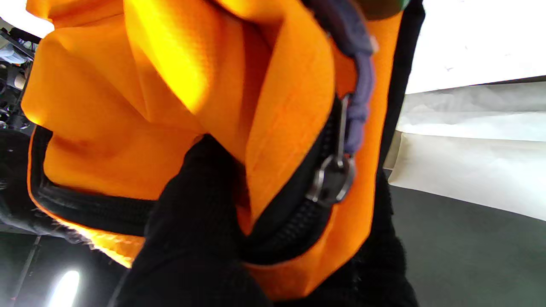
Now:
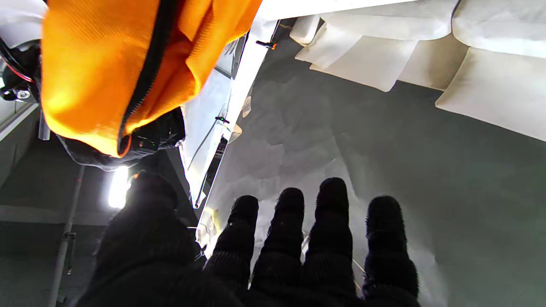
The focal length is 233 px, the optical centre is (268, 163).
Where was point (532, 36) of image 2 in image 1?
[448, 121]
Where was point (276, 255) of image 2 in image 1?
on the gripper
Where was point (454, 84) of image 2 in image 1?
[399, 163]
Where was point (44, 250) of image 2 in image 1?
out of view
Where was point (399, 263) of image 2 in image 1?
on the gripper
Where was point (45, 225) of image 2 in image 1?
out of view
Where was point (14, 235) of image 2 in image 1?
out of view
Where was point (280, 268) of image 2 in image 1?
on the gripper
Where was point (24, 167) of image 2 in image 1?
out of view
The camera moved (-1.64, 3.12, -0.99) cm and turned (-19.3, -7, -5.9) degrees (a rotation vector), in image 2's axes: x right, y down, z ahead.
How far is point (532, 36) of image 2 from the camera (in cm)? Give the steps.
Match in image 1: (448, 121)
Lens distortion: too large to triangulate
Estimated depth ≈ 43.2 cm
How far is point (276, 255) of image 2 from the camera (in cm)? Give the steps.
Match in image 1: it moves with the camera, so can't triangulate
Estimated depth ≈ 10.3 cm
